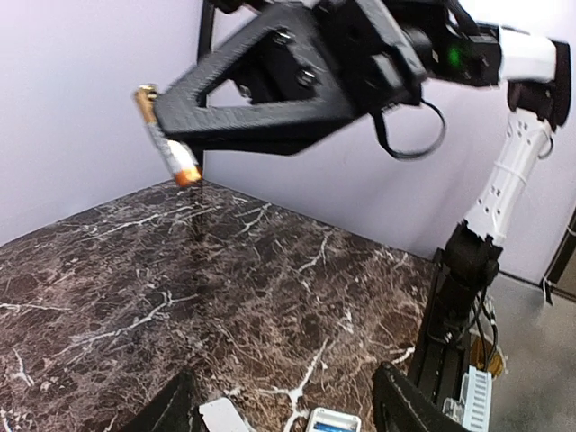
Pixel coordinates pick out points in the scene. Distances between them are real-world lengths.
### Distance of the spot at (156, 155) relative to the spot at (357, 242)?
Approximately 58 cm.

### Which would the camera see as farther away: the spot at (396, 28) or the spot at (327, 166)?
The spot at (327, 166).

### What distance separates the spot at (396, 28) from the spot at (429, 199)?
Approximately 59 cm.

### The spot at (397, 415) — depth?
Approximately 6 cm.

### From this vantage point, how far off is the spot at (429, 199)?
Approximately 63 cm.

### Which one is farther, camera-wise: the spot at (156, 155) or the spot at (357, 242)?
The spot at (156, 155).

